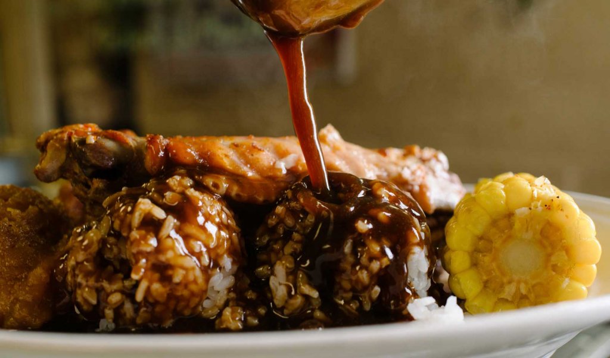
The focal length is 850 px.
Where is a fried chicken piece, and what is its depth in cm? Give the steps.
Position in the image: (233, 163)
Opposite edges: (41, 157), (458, 179)
Size in the image = sqrt((458 - 41)**2 + (179 - 157)**2) = 418 px
Real size ~ 13.8 cm
Distance from the camera = focal length * real size / size in the image = 850 * 13.8 / 418 = 28.1 cm
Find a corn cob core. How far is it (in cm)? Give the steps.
Position in the image: (518, 245)
Opposite edges: (444, 250), (598, 242)
Size in the image = sqrt((598 - 444)**2 + (250 - 242)**2) = 154 px
Real size ~ 4.9 cm
Distance from the camera = focal length * real size / size in the image = 850 * 4.9 / 154 = 27.0 cm
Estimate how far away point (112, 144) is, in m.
0.273
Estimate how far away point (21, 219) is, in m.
0.286
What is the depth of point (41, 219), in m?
0.293
